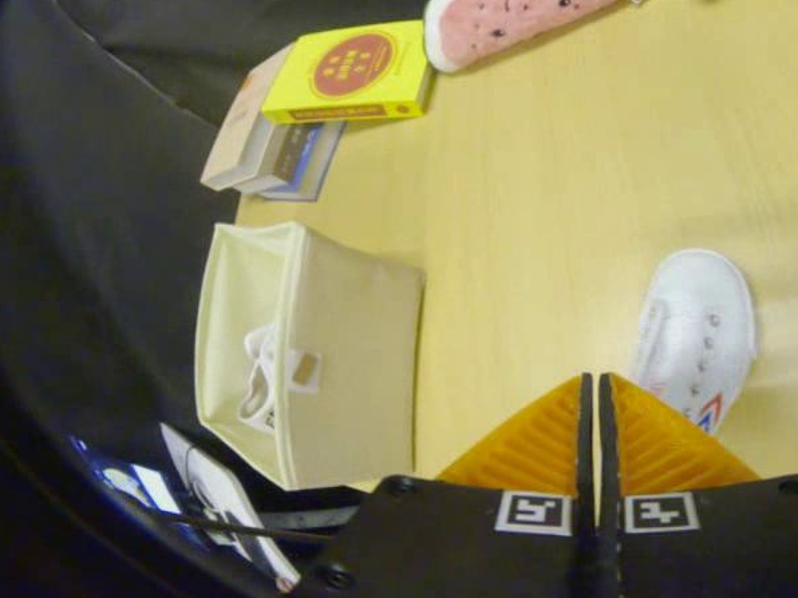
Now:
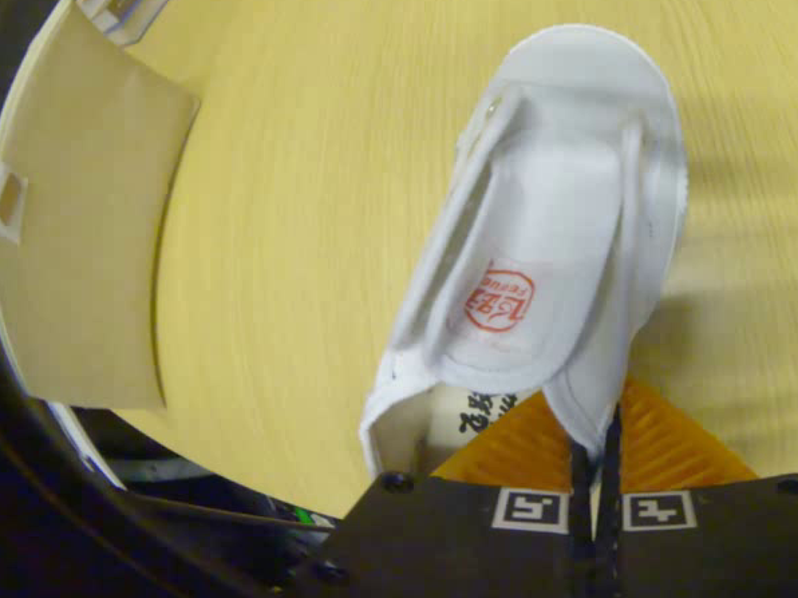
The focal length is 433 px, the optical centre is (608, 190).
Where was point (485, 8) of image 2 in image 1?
[628, 199]
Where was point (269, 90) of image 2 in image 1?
[481, 258]
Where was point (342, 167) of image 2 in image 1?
[559, 315]
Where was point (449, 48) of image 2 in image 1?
[612, 233]
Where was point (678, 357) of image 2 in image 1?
[763, 407]
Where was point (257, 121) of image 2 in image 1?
[479, 280]
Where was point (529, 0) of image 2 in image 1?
[657, 191]
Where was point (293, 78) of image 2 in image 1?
[499, 250]
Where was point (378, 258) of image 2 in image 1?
[594, 367]
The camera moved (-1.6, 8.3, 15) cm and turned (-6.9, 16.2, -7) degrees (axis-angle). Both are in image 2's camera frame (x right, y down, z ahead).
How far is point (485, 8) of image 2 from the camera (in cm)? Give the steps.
Same point in image 1: (628, 199)
Lens distortion: too large to triangulate
Estimated depth ~ 23.0 cm
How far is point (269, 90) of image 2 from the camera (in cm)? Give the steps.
Same point in image 1: (481, 258)
Lens distortion: too large to triangulate
Estimated depth ~ 21.0 cm
